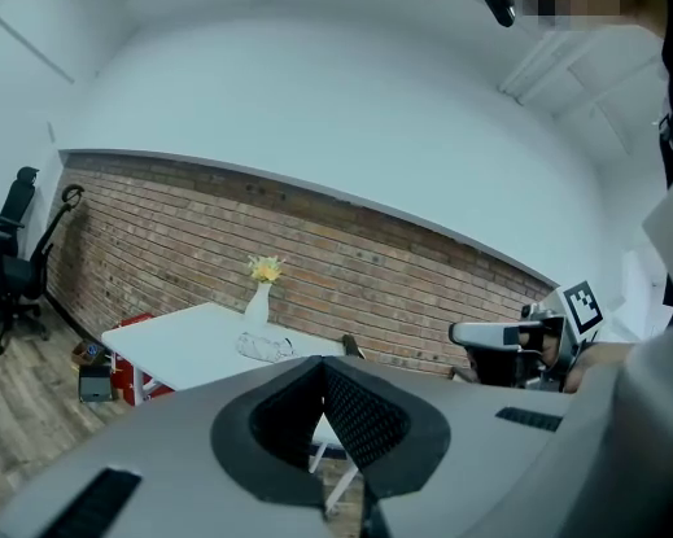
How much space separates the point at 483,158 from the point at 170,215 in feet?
5.828

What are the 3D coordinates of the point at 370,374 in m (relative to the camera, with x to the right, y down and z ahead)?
(0.015, 0.047, 0.081)

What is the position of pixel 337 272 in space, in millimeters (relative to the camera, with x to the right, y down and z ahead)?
(7, 19, 944)

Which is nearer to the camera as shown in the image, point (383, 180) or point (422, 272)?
point (383, 180)

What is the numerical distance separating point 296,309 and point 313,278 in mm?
172

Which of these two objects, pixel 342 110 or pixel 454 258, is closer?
pixel 342 110

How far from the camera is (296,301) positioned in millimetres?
920

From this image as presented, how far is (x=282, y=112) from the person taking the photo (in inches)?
30.35

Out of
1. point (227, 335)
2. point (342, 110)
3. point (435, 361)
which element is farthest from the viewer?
point (435, 361)

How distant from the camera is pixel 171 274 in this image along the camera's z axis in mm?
849

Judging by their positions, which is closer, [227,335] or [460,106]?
[227,335]

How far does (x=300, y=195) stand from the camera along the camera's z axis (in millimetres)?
928

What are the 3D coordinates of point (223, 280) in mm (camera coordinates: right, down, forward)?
(-561, 62, 883)

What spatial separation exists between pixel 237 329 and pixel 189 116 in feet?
3.764

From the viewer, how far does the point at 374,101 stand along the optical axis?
0.811 meters

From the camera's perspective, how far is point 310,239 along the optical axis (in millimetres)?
933

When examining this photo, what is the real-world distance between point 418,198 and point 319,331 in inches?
30.63

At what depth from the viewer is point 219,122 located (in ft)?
2.425

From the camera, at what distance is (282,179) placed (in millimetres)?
833

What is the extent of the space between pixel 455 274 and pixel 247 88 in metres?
1.528

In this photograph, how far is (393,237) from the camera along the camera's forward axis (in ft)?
3.200

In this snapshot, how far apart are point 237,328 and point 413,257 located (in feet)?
2.911

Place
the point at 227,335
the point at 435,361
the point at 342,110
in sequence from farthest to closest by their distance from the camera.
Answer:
1. the point at 435,361
2. the point at 342,110
3. the point at 227,335
